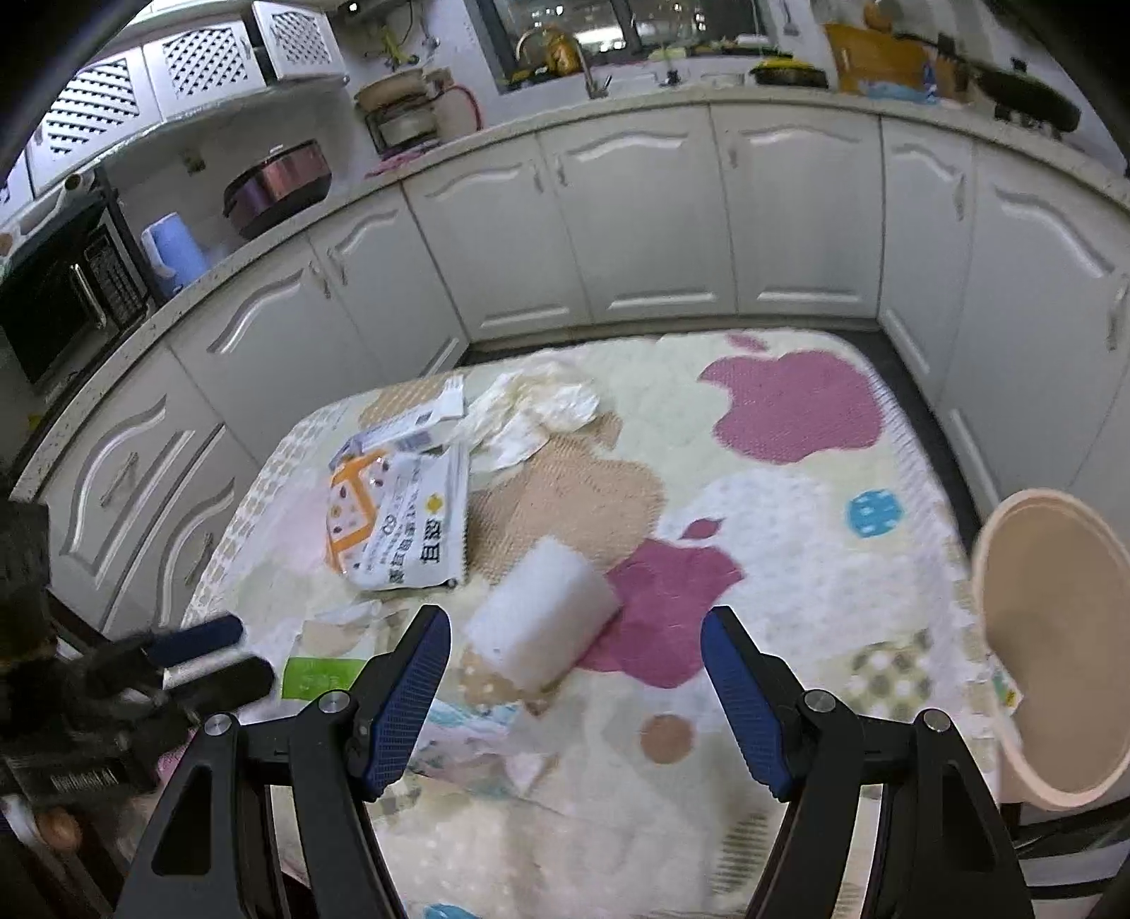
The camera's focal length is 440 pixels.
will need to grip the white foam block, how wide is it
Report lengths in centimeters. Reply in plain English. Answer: Best guess: 5.6 centimeters.
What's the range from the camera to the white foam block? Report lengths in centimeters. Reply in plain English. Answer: It's about 16.4 centimeters away.
